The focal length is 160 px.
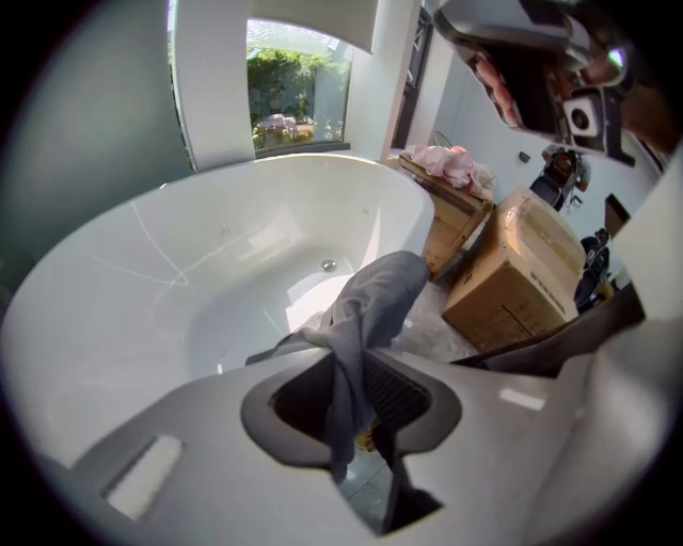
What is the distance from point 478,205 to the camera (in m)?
0.454

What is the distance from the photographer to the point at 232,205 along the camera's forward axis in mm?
458

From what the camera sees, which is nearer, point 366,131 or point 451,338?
point 451,338

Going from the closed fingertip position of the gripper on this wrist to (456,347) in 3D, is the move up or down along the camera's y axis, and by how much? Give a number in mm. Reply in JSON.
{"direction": "down", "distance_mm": 274}

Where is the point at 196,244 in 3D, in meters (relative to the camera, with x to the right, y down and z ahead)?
(-0.494, -0.089, 0.422)

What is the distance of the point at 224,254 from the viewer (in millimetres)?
517

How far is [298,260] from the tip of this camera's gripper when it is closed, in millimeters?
624

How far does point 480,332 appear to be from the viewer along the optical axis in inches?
20.37

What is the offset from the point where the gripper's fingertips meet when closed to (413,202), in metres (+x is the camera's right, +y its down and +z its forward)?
(0.189, -0.251, 0.304)

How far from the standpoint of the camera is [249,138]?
39.8cm

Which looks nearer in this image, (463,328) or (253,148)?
(253,148)

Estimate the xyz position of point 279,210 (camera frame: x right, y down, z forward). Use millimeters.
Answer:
(-258, -242, 588)

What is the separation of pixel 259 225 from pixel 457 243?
80.5cm

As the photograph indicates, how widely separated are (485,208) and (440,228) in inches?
7.69

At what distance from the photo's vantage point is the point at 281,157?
0.495m

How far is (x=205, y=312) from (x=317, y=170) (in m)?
0.703

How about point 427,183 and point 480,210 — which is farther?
point 427,183

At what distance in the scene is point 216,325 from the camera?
1.559 ft

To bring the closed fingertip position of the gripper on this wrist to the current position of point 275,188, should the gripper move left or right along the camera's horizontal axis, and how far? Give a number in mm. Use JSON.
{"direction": "left", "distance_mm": 264}

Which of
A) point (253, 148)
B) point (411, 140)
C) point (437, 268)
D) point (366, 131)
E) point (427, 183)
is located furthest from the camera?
point (411, 140)

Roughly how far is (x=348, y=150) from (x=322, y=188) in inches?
26.62

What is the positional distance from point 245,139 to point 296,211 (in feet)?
1.085

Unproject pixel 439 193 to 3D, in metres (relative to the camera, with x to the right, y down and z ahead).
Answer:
(0.369, -0.302, 0.533)

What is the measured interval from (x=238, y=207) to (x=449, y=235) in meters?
0.816

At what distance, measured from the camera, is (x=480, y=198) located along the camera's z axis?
456 mm

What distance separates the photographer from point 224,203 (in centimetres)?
43.4

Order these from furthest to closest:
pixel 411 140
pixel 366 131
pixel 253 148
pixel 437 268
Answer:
pixel 411 140
pixel 366 131
pixel 437 268
pixel 253 148
